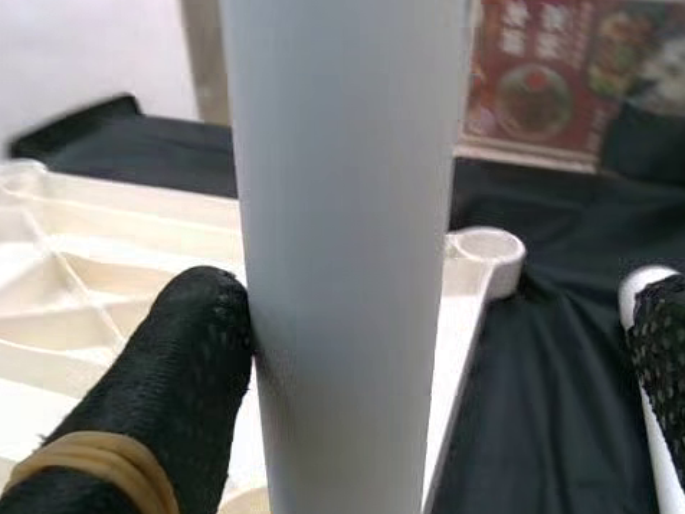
Along the optical axis, point (43, 177) lies beyond point (183, 324) by 18.5 inches.
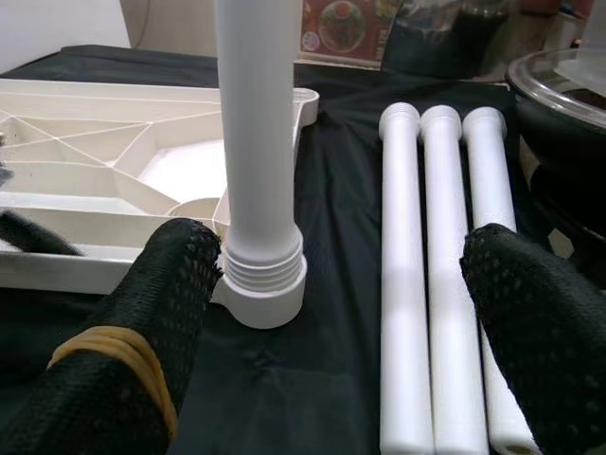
Along the optical axis, point (395, 256) lies beyond point (103, 343) by 8.7 inches.
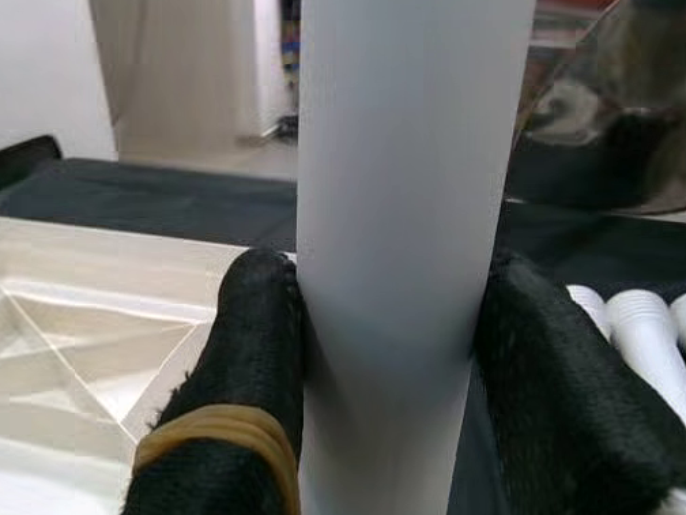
Along the optical axis, point (46, 348) lies beyond point (381, 106) by 12.4 inches.
